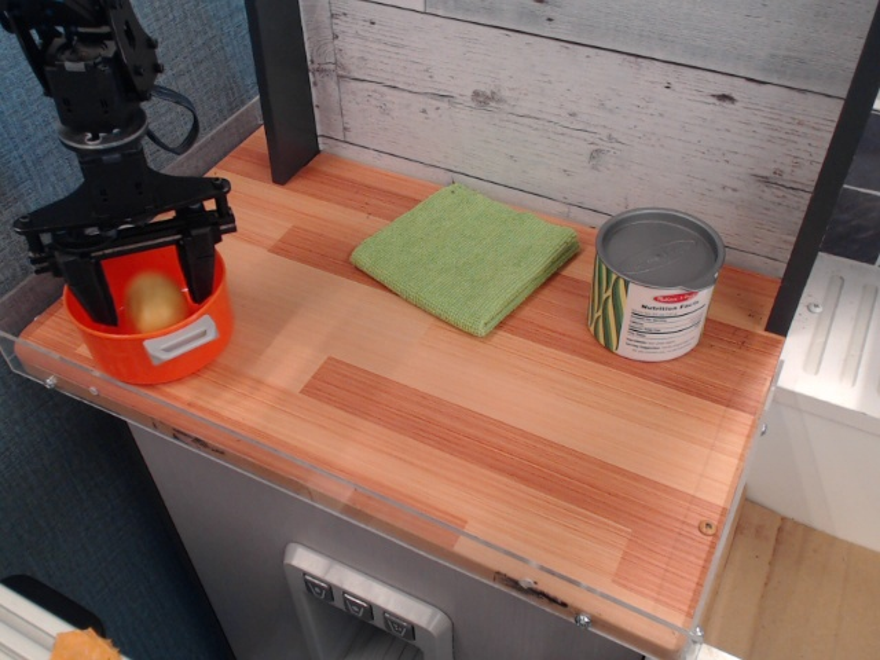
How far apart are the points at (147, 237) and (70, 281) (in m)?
0.043
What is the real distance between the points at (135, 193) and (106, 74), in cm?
6.3
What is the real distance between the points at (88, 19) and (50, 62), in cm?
4.1
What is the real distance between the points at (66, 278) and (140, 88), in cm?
10.7
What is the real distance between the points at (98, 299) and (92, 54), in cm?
12.8
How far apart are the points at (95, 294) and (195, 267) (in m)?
0.051
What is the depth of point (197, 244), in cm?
43.0
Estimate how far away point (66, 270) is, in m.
0.411
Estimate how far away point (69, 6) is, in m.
0.304
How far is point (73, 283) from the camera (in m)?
0.417
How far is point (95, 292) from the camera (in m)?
0.426
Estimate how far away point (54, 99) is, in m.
0.375
